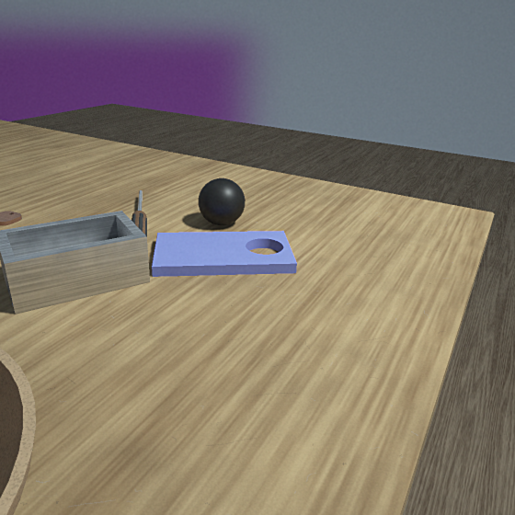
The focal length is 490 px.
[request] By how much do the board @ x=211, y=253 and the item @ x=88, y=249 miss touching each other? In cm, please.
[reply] 0.4 cm
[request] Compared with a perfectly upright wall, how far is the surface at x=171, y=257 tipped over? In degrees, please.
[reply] 90°
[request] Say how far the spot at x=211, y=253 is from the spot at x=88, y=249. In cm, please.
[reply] 9.5 cm
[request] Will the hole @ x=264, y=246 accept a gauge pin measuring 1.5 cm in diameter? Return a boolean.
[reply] true
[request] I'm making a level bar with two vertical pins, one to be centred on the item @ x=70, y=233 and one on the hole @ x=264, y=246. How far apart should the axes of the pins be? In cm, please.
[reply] 14.3 cm
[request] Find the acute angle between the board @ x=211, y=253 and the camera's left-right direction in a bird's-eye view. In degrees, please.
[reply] 7°
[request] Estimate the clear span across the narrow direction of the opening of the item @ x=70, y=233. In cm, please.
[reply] 4.1 cm
